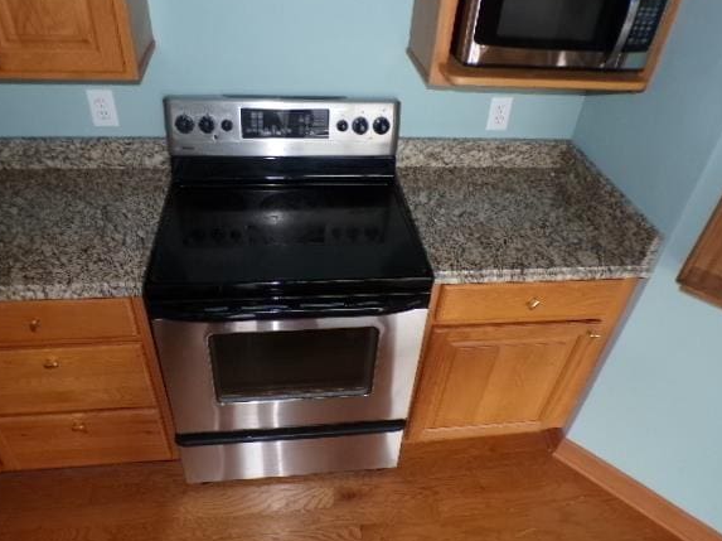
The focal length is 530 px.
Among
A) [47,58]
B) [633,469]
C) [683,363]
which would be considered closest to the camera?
[47,58]

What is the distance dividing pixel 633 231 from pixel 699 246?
17cm

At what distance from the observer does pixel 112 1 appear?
114 centimetres

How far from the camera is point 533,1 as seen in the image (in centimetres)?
119

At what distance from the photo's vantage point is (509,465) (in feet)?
6.10

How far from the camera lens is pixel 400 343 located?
140cm

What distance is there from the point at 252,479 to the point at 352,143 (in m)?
1.13

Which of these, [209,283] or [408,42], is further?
[408,42]

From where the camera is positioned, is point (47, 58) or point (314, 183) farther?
point (314, 183)

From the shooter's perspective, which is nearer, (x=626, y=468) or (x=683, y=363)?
(x=683, y=363)

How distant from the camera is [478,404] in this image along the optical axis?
1675mm

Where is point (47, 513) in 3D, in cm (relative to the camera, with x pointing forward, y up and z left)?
(162, -74, 95)

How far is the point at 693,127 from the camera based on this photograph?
1258 millimetres

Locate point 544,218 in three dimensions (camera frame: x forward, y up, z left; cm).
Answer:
(155, 15, -54)

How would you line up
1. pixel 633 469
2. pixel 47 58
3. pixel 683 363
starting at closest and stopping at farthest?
pixel 47 58, pixel 683 363, pixel 633 469

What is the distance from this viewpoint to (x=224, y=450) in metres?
1.59

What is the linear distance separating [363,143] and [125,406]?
102 cm

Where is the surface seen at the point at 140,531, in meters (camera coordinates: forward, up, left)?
(1.60, -0.78, 0.66)

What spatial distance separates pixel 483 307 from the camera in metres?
1.43

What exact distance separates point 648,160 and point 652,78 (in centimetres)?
21

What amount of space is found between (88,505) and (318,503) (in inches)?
27.8

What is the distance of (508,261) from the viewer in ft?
4.49

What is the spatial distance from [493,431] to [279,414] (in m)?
0.74
